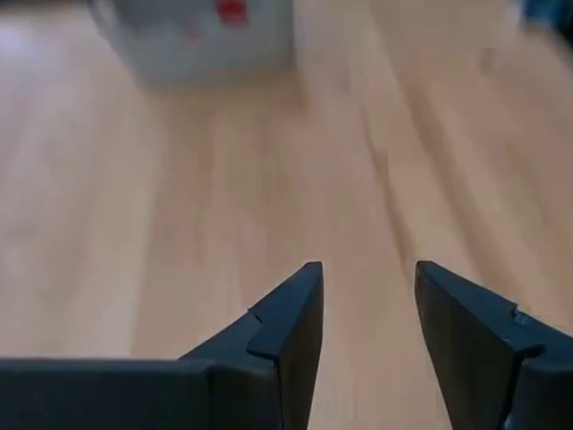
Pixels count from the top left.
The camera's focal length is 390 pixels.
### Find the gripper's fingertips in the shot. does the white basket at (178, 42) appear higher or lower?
Higher

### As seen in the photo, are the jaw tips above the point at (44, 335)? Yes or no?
Yes

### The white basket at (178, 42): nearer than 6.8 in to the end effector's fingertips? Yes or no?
No

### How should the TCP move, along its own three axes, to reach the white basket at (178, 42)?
Left 6.3 in / up 3.5 in / forward 12.2 in

